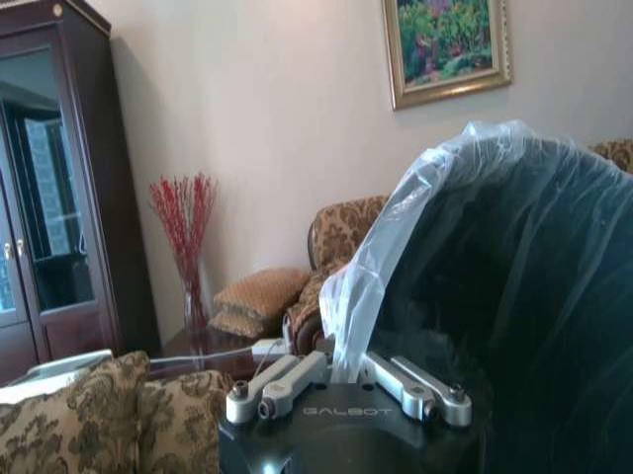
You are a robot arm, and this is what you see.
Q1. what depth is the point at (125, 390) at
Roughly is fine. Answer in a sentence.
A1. From the lens, the point at (125, 390) is about 0.8 meters away.

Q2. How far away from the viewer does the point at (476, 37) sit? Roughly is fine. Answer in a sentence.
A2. The point at (476, 37) has a depth from the camera of 2.1 meters.

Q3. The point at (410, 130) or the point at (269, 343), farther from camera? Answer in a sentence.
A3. Of the two, the point at (410, 130) and the point at (269, 343), the farther is the point at (410, 130).

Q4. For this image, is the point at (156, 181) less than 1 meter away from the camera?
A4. no

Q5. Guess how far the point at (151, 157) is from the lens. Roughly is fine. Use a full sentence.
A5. The camera's distance to the point at (151, 157) comes out to 2.1 meters.

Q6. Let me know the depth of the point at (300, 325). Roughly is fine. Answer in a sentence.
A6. The picture puts the point at (300, 325) at a depth of 1.3 meters.

